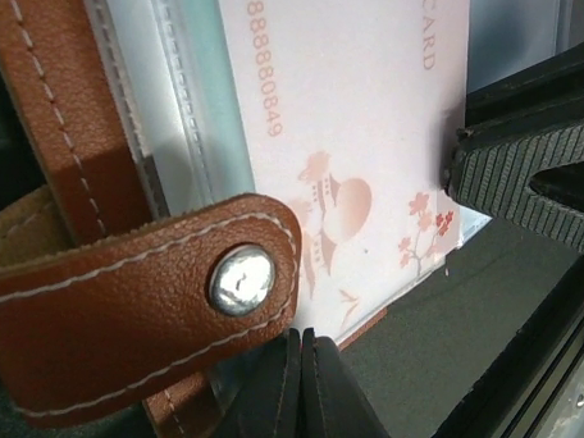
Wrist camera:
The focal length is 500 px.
Q1. I need to know which is nearer the camera, the spot at pixel (356, 255) or the spot at pixel (414, 364). Use a full sentence.
A1. Weighing the spot at pixel (356, 255) against the spot at pixel (414, 364) for camera distance, the nearer is the spot at pixel (356, 255).

Q2. What's the additional depth of the spot at pixel (492, 348) compared with the spot at pixel (402, 16), in centimeters? Use a full sentence.
A2. The distance from the camera to the spot at pixel (492, 348) exceeds that to the spot at pixel (402, 16) by 11.4 cm.

Q3. Which is nearer in depth, the spot at pixel (68, 226) or the spot at pixel (388, 69)? Use a full sentence.
A3. The nearer to the camera, of the spot at pixel (68, 226) and the spot at pixel (388, 69), is the spot at pixel (68, 226).

Q4. For this image, is the spot at pixel (314, 363) less than 10 cm away from the camera?
A4. yes

Q5. Roughly how far is the spot at pixel (388, 69) from the spot at pixel (356, 255) in the actual scene, in centimeters? Use a full sentence.
A5. distance from the spot at pixel (388, 69) to the spot at pixel (356, 255) is roughly 3.7 cm

